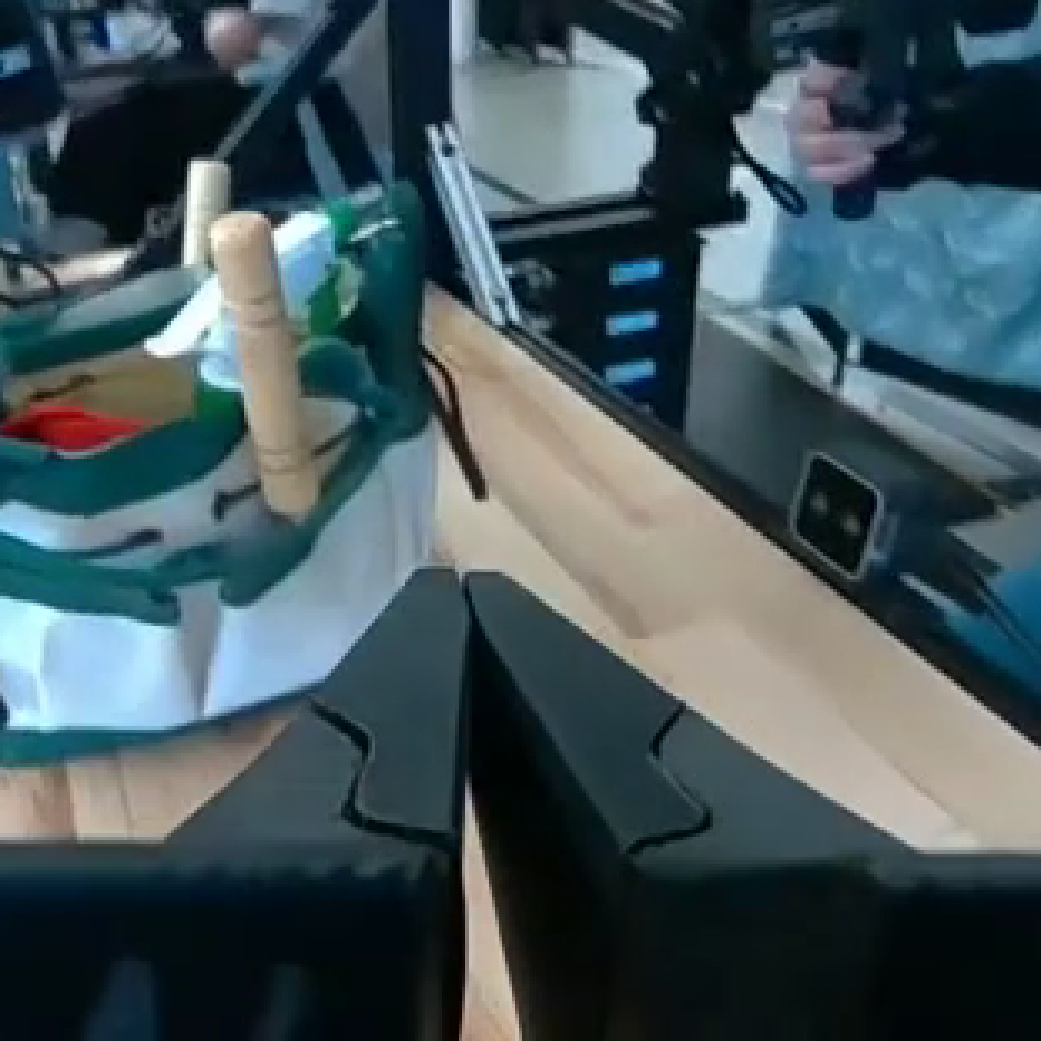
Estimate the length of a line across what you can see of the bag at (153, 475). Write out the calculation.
True span ≈ 16.2 cm
Opposite edges: (93, 295), (233, 714)
Span in pixels = √((233 − 93)² + (714 − 295)²) = 442 px
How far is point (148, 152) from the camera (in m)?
2.086
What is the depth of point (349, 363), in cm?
34.5
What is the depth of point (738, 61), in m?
0.818
